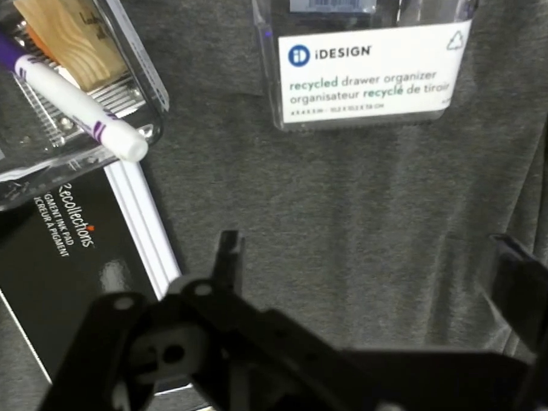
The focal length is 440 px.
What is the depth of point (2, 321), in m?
0.34
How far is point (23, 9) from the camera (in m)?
0.21
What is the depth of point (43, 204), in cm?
30.1
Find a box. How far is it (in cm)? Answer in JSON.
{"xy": [369, 77], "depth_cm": 20.1}
